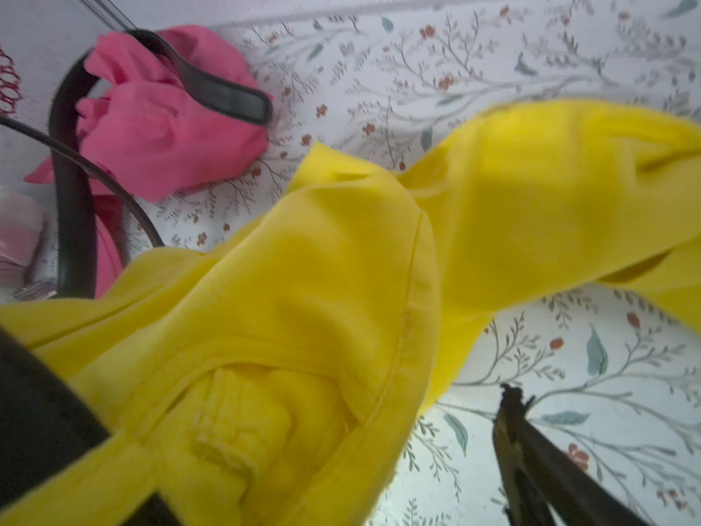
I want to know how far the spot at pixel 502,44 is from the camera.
11.4 inches
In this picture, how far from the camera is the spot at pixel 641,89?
9.2 inches
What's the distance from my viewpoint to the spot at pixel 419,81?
12.4 inches
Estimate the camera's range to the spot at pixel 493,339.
9.0 inches
